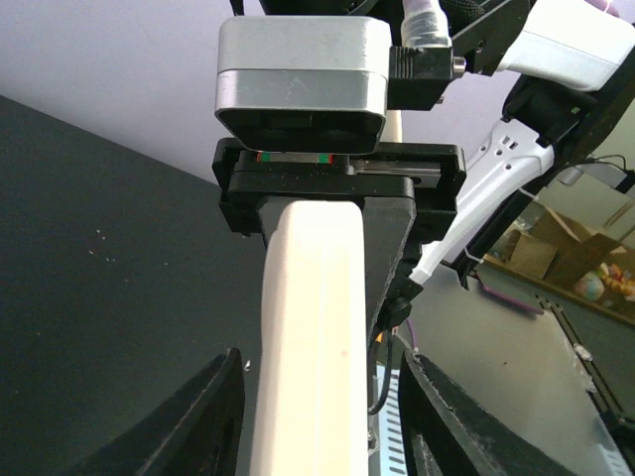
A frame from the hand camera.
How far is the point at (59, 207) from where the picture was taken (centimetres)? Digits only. 49.8
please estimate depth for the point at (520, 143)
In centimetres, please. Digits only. 39.5
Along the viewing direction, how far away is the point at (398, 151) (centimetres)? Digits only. 15.3
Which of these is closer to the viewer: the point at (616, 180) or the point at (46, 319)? point at (46, 319)
